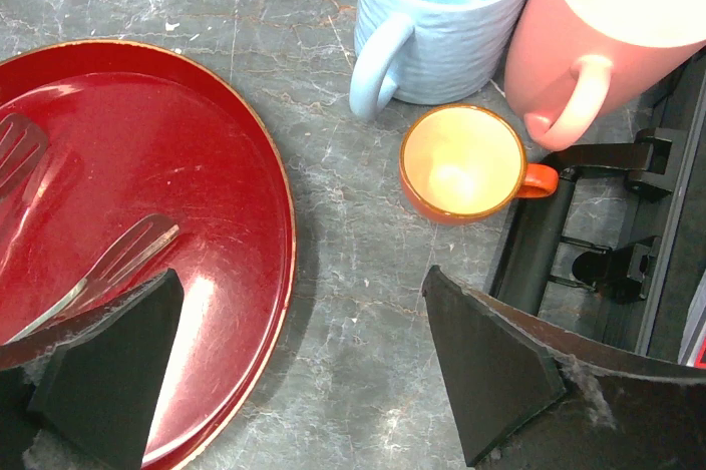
Would the centre of the photo get closer to the orange cup at (466,171) if the orange cup at (466,171) were nudged slightly rightward?

no

If x were measured rightward from the left edge, which of the plate at (162,148) and the image centre would have the higher x, the object or the centre?

the centre

